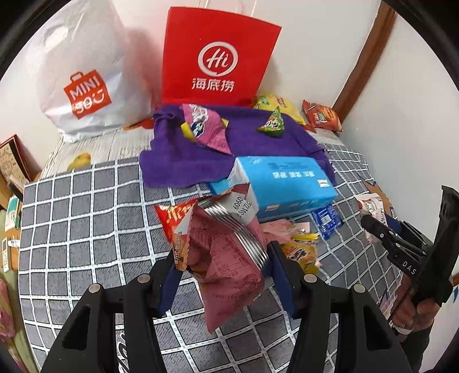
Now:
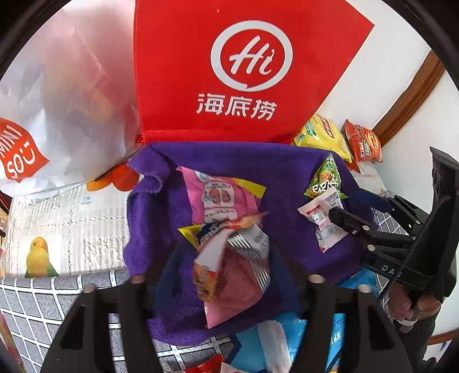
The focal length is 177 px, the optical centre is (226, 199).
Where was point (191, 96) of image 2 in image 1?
[189, 80]
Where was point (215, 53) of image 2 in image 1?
[200, 58]
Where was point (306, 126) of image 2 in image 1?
[261, 99]
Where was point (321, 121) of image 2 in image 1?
[276, 98]
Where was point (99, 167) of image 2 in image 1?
[135, 116]
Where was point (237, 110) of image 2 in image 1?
[213, 87]
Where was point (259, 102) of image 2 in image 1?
[224, 81]
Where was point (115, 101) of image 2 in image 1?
[148, 83]
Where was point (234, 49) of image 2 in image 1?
[208, 56]
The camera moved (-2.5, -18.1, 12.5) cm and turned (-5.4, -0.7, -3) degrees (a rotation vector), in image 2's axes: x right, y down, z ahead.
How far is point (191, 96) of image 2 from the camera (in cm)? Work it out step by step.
Match in image 1: (189, 80)
Lens distortion: too large to triangulate
Depth ≈ 16.1 cm
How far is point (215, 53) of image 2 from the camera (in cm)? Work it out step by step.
Match in image 1: (200, 58)
Lens distortion: too large to triangulate
Depth ≈ 11.9 cm
